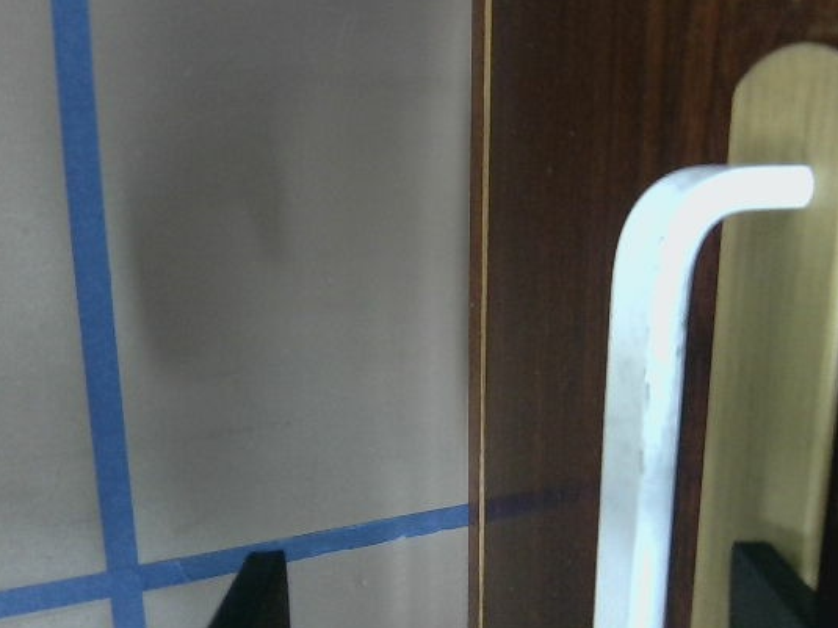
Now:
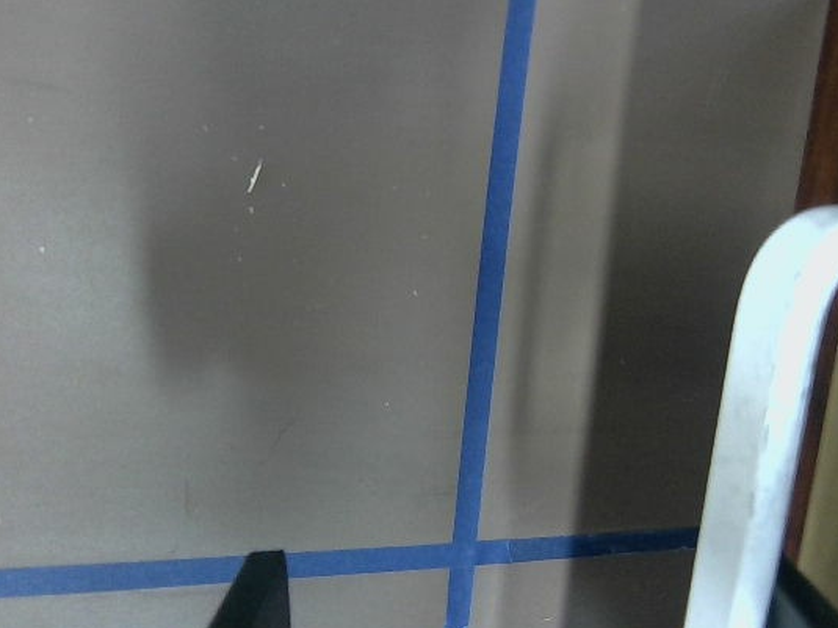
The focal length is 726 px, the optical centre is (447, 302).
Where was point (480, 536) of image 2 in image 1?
[141, 559]
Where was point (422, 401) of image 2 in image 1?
[32, 424]
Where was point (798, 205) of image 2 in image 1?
[470, 159]
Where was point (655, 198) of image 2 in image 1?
[289, 168]
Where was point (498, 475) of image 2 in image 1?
[151, 492]
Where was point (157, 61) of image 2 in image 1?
out of view
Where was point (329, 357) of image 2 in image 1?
out of view
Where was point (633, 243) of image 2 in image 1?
[271, 221]
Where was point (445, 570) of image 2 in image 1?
[105, 601]
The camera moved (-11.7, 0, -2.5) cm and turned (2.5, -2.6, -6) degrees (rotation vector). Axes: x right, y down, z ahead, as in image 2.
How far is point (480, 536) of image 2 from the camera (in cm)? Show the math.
Same point in image 1: (141, 559)
Lens distortion: small
With the camera's turn undone = (141, 559) rotated by (-2.5, 2.6, 6) degrees = (148, 558)
Disparity in x = 148 - 480 = -332 px
Pixels from centre = 148 - 447 = -299 px
Depth = (focal length * move right - pixels from centre * move ahead) / disparity = (726 * (-11.7) - (-299) * (-2.5)) / (-332) = (-8494.2 - 747.5) / (-332) = -9241.7 / (-332) = 27.8 cm
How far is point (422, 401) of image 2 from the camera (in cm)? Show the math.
Same point in image 1: (32, 424)
Lens distortion: small
With the camera's turn undone = (32, 424) rotated by (-2.5, 2.6, 6) degrees = (60, 412)
Disparity in x = 60 - 422 = -362 px
Pixels from centre = 60 - 447 = -387 px
Depth = (focal length * move right - pixels from centre * move ahead) / disparity = (726 * (-11.7) - (-387) * (-2.5)) / (-362) = (-8494.2 - 967.5) / (-362) = -9461.7 / (-362) = 26.1 cm
